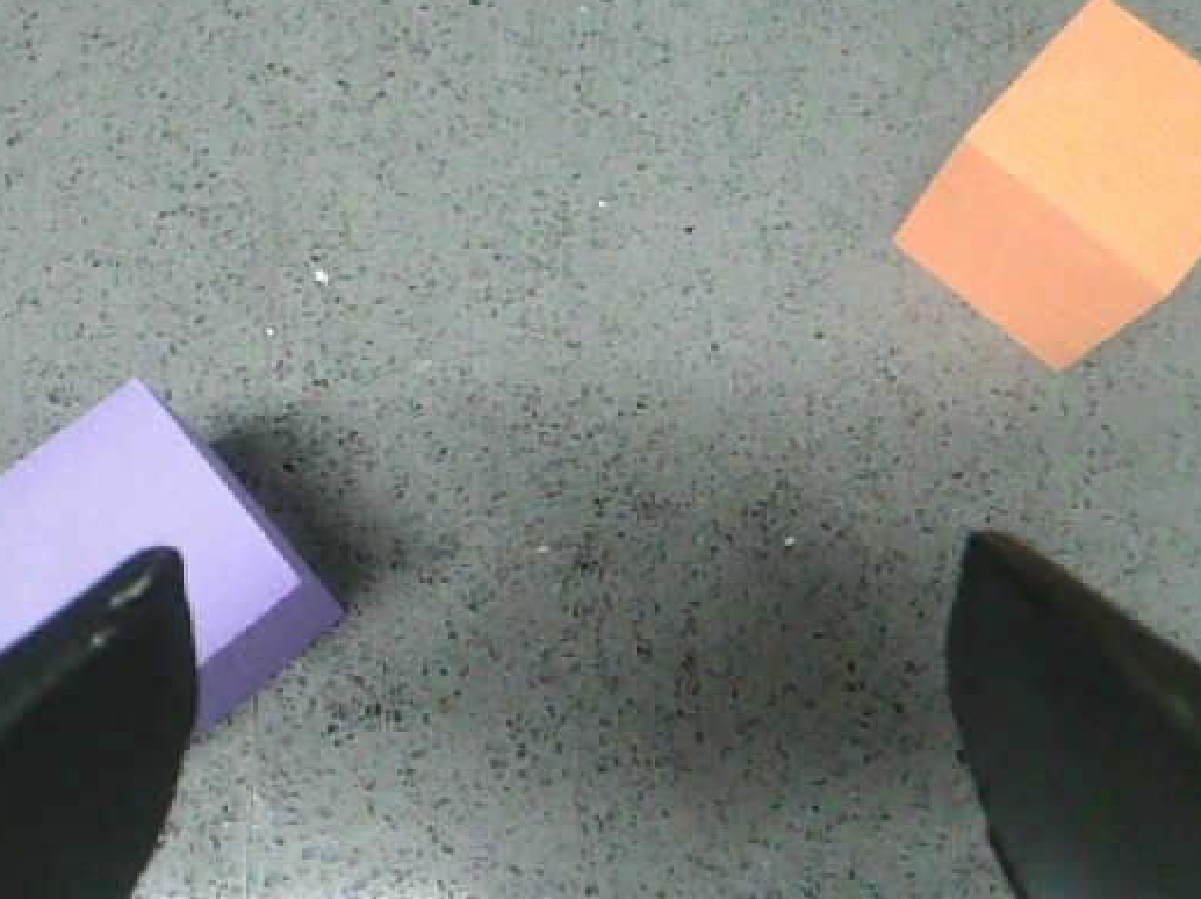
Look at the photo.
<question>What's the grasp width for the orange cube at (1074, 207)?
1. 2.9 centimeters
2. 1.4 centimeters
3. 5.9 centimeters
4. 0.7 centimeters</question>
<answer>3.</answer>
